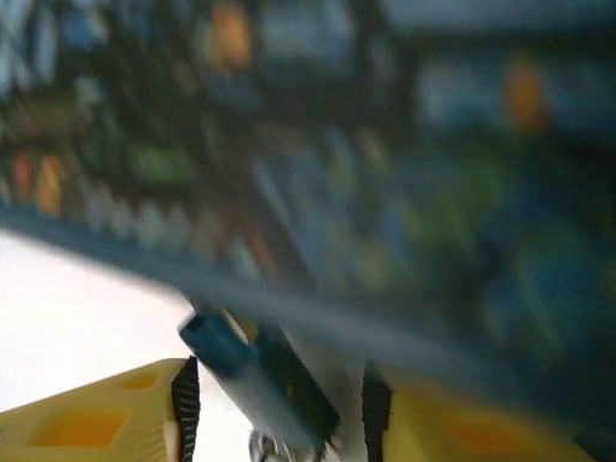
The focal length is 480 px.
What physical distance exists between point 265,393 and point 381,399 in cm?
2.4

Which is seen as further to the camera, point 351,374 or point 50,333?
point 50,333

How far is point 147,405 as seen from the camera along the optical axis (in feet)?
0.232

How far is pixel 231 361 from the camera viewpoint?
0.305ft

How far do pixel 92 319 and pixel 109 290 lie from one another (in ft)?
0.038

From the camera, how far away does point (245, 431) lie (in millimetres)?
113

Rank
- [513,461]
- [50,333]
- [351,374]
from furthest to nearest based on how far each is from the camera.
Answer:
[50,333] > [351,374] > [513,461]

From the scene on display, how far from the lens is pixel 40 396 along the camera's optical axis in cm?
15.1

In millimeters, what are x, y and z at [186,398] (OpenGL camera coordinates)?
(-22, -30, -85)

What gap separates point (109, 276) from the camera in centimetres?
13.7

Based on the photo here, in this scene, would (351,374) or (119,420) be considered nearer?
(119,420)

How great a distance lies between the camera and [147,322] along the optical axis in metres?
0.129

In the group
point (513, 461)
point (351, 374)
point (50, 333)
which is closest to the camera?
point (513, 461)

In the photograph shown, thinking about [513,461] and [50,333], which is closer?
[513,461]

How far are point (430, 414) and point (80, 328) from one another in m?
0.113

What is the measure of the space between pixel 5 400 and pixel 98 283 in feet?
0.212

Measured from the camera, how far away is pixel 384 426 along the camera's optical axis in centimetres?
8.1

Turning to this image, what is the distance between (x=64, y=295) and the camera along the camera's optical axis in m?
0.147

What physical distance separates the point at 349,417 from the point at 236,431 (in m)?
0.030

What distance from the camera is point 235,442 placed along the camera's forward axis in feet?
0.372

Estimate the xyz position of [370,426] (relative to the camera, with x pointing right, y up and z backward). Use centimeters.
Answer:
(1.2, -3.6, -9.0)

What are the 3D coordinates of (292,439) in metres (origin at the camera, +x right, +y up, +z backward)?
(-0.003, -0.043, -0.099)
